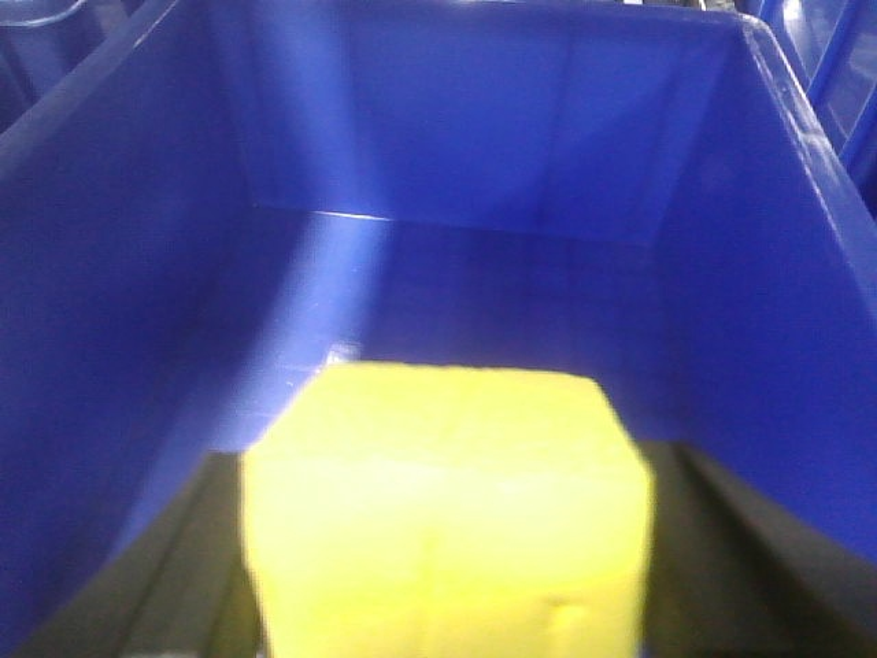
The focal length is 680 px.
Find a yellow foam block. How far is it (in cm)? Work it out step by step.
Position in the image: (440, 513)
Endpoints: (244, 510), (651, 510)
Size in the image = 651 − 244 = 407 px
True size ≈ 4.8 cm
Depth = focal length × true size ÷ size in the image = 680 × 4.8 ÷ 407 = 8.0 cm
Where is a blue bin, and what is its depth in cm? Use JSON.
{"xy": [266, 191], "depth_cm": 51.2}
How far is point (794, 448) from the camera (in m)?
0.284
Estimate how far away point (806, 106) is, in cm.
33.7
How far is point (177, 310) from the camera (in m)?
0.415
